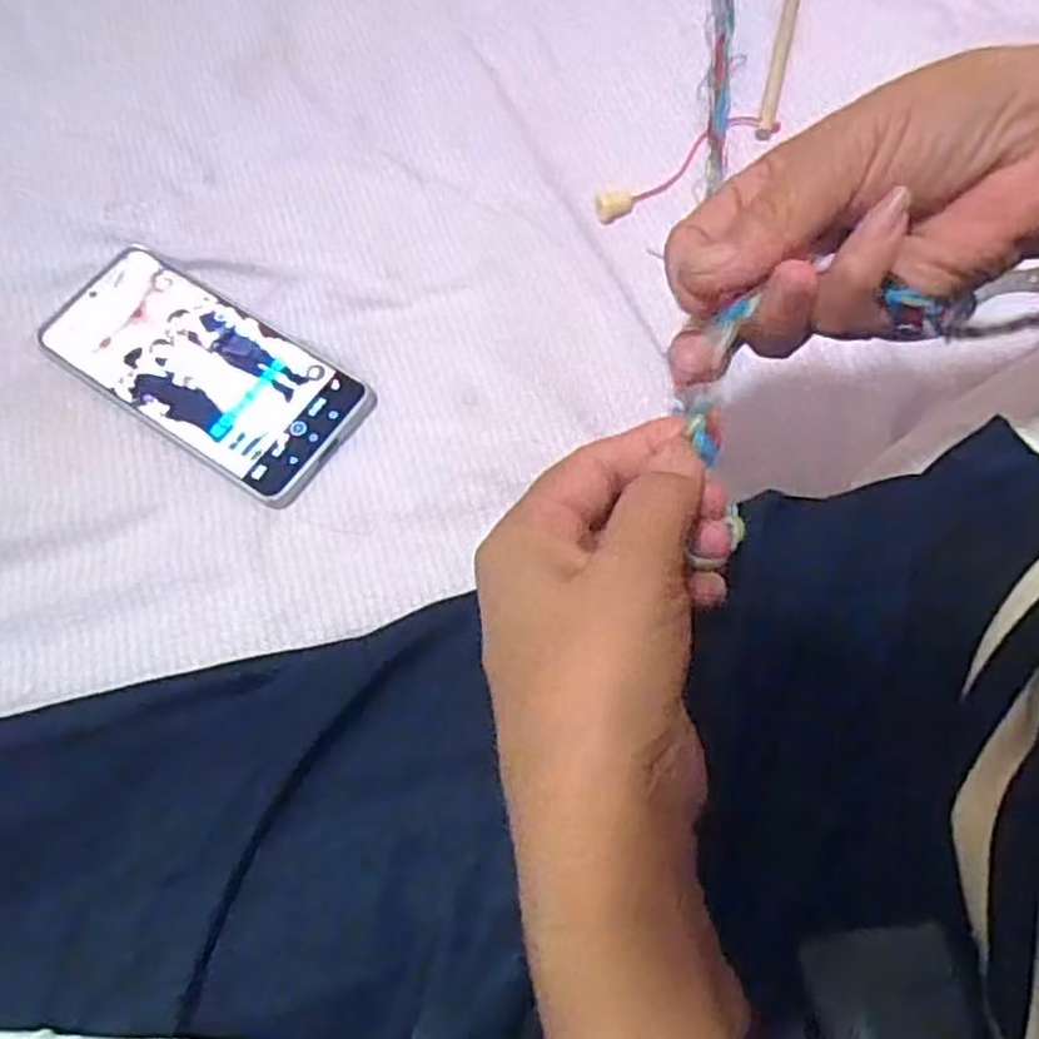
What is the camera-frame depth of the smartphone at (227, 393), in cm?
42.3
